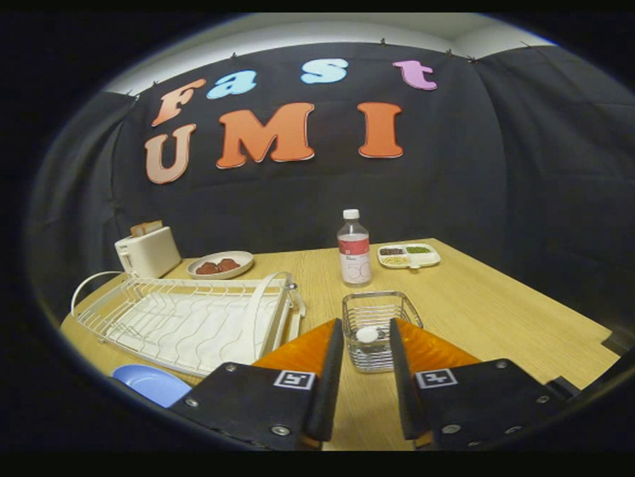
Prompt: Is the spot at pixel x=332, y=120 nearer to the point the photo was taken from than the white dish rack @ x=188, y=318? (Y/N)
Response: N

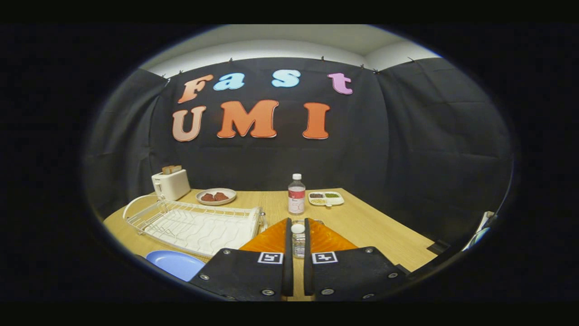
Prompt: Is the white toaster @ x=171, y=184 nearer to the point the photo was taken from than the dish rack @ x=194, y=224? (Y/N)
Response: N

